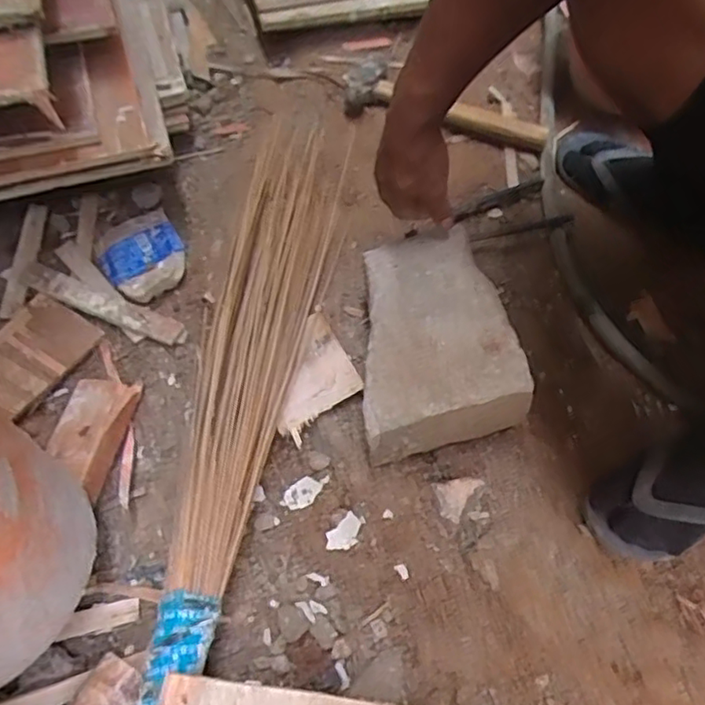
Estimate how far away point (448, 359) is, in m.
0.578
